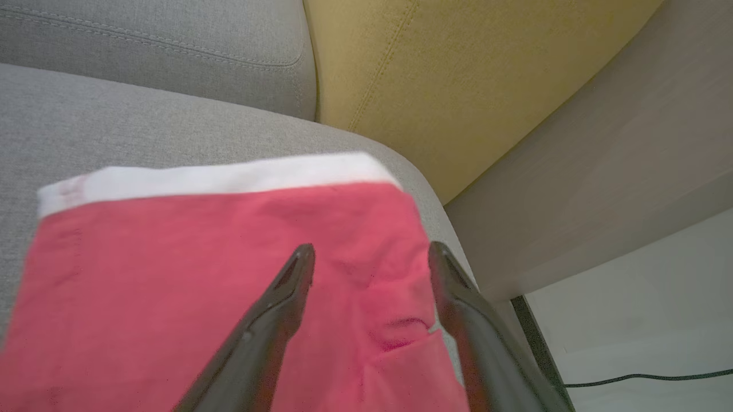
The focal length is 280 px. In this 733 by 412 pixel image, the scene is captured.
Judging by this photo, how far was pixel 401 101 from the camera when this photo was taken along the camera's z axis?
13.28 inches

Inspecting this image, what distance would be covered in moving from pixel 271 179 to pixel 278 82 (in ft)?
0.684

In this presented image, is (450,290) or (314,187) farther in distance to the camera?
(314,187)

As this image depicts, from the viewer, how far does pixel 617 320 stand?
0.572 metres

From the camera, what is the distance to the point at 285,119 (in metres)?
0.260

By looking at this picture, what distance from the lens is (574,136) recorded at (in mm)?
408

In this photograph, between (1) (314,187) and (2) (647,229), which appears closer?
(1) (314,187)

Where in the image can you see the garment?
(189, 275)

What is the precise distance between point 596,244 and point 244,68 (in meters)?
0.542

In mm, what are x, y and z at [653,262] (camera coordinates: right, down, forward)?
(555, 64, 523)

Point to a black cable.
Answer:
(637, 375)

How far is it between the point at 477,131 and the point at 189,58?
0.357 metres

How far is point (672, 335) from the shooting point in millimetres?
496

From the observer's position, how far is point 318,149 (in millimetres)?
248

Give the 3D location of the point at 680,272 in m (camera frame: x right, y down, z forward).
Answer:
(0.578, 0.080, 0.491)

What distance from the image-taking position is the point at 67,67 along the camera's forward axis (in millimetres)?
250

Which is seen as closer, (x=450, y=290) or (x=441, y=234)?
(x=450, y=290)

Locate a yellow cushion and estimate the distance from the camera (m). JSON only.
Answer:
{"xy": [458, 75], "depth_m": 0.309}

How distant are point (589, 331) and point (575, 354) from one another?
6.3 centimetres

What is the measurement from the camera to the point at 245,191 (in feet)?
0.614
